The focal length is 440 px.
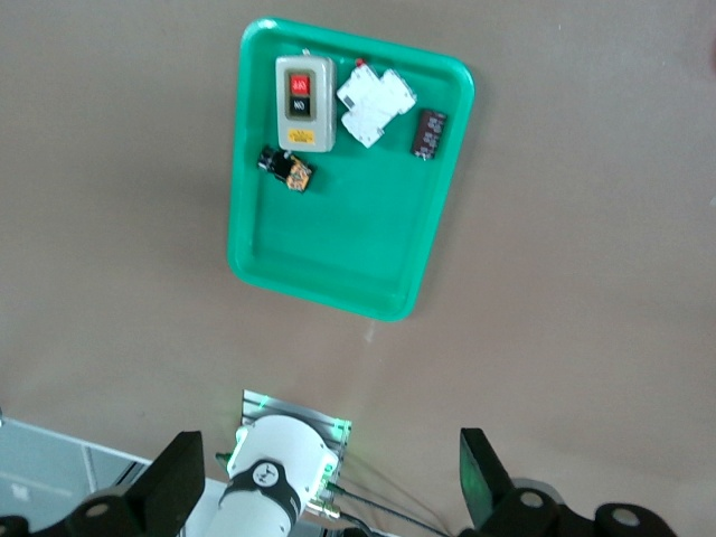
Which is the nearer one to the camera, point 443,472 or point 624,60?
point 624,60

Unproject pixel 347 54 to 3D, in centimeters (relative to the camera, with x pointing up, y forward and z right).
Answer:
(24.2, 47.6, -1.6)

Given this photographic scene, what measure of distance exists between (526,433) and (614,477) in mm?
160

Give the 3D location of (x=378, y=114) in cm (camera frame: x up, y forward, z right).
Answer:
(17.5, 47.7, 1.9)

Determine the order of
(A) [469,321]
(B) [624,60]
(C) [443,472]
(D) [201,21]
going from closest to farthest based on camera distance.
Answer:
(B) [624,60], (D) [201,21], (A) [469,321], (C) [443,472]

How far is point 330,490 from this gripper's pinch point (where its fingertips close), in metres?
0.715

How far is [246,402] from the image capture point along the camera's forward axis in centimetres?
76.3

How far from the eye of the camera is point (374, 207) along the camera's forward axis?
55.8cm

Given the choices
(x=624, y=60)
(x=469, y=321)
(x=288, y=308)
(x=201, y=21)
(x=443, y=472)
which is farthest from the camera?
(x=443, y=472)

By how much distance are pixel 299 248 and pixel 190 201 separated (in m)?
0.166

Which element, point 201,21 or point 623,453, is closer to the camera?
point 201,21

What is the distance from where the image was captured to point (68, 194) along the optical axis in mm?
640

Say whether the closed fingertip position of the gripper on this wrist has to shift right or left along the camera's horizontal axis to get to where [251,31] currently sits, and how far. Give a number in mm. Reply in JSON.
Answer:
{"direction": "left", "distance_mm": 111}

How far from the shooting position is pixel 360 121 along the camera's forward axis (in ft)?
1.589

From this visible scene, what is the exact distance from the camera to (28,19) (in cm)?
53.6

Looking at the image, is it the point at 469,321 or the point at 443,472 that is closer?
the point at 469,321

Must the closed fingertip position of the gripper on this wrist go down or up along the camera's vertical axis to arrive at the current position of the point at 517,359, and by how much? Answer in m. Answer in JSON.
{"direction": "down", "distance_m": 0.061}

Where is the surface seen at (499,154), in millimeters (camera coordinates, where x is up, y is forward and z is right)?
(137, 500, 160)

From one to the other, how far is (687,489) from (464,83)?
69.3cm

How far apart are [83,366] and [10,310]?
15.8 centimetres

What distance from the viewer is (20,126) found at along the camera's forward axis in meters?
0.605

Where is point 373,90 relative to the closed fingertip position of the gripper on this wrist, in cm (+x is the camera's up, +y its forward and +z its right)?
(26.0, 30.3, 2.3)

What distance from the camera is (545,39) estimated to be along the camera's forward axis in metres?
0.442

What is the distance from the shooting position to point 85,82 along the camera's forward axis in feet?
1.829

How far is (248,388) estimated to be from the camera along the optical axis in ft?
2.450

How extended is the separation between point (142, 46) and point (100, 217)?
262 mm

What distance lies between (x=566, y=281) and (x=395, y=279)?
0.221 metres
